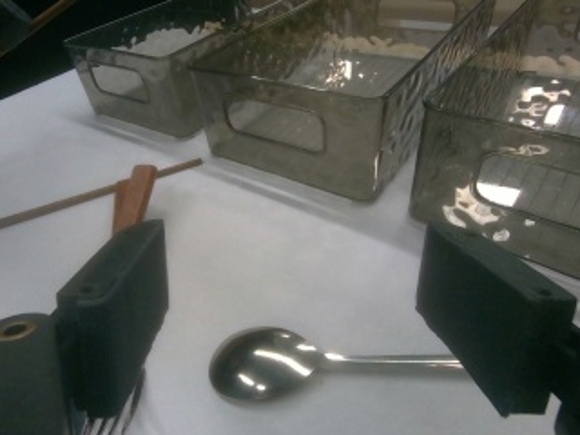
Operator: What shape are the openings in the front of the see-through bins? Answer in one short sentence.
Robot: They are rectangles with rounded corners.
Operator: Pick the farther one: pixel (x=361, y=341) or pixel (x=383, y=245). Use a full sentence.
Robot: Given pixel (x=361, y=341) and pixel (x=383, y=245), the farther one from the lens is pixel (x=383, y=245).
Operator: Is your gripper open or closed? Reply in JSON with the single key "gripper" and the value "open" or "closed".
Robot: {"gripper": "open"}
Operator: Which has more distance from the camera: pixel (x=270, y=158) or pixel (x=305, y=357)? Use a full sentence.
Robot: Of pixel (x=305, y=357) and pixel (x=270, y=158), the camera is farther from pixel (x=270, y=158).
Operator: Estimate how far from the lens the spoon seen at (x=272, y=361) is. (Unit: mm) Roughly is fine. Use a full sentence.
Robot: From where the picture was taken, the spoon seen at (x=272, y=361) is about 189 mm away.
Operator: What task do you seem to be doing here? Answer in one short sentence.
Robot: I seem to be sorting utensils into the clear bins.
